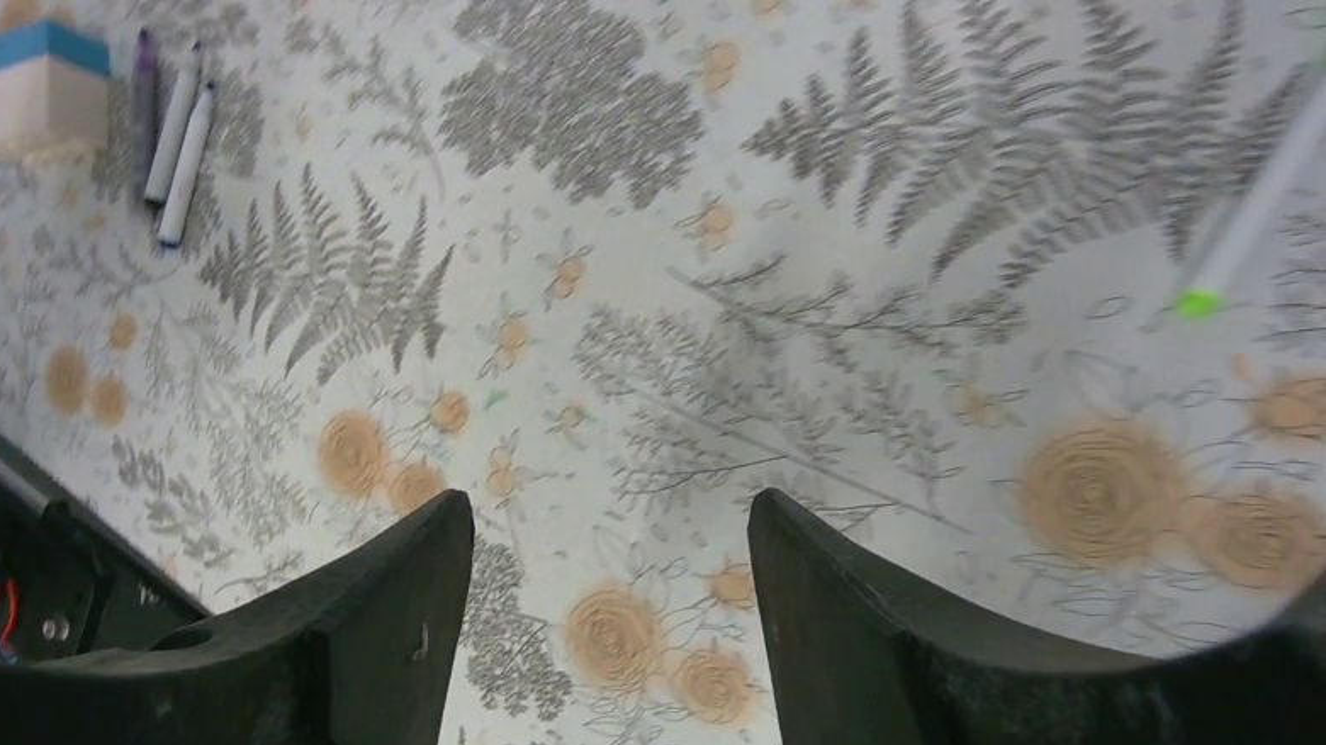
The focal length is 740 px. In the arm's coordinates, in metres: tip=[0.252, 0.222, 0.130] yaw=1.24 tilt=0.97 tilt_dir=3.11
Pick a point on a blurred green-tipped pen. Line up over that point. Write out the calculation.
Blurred green-tipped pen: pixel (1236, 229)
Going straight down, the gripper lands at: (751, 478)
Offset right in the picture ≈ 0.142 m
Offset up in the picture ≈ 0.073 m
Picture right, in the arm's axes = (cos(yaw), sin(yaw)) = (cos(1.24), sin(1.24)) = (0.325, 0.946)
Picture up, in the arm's axes = (-sin(yaw), cos(yaw)) = (-0.946, 0.325)
Move = offset right · picture right + offset up · picture up = 0.142 · (0.325, 0.946) + 0.073 · (-0.946, 0.325) = (-0.023, 0.158) m
Goal = tip + move = (0.252, 0.222) + (-0.023, 0.158) = (0.229, 0.380) m
Distance to move = √((-0.023)² + 0.158²) = 0.160 m
Lined up before moving (within 0.02 m)? 0.160 ≥ 0.02, so no
